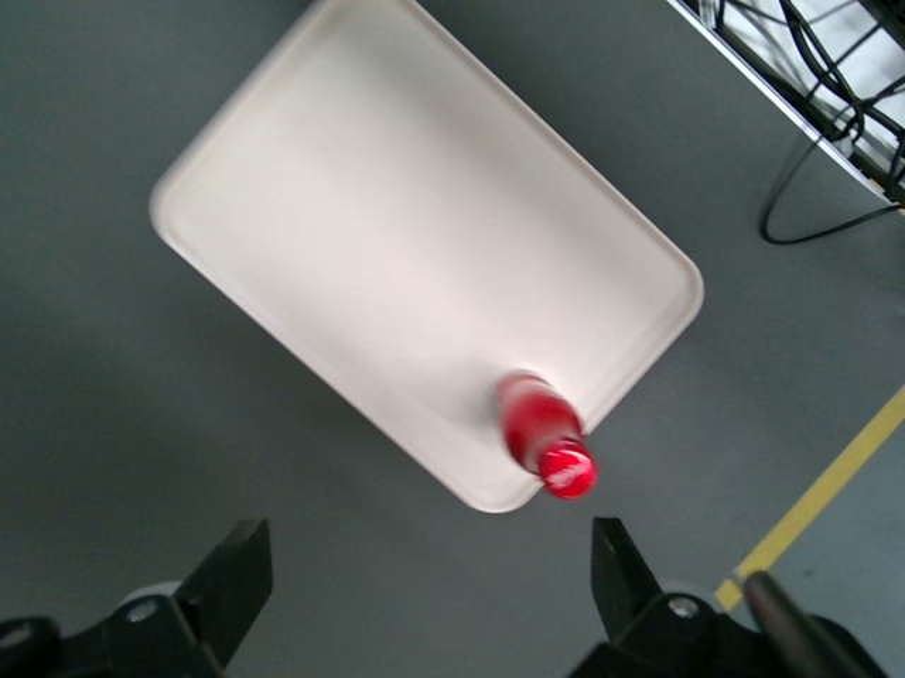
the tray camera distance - 0.43 metres
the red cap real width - 0.03 metres
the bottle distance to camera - 0.33 metres
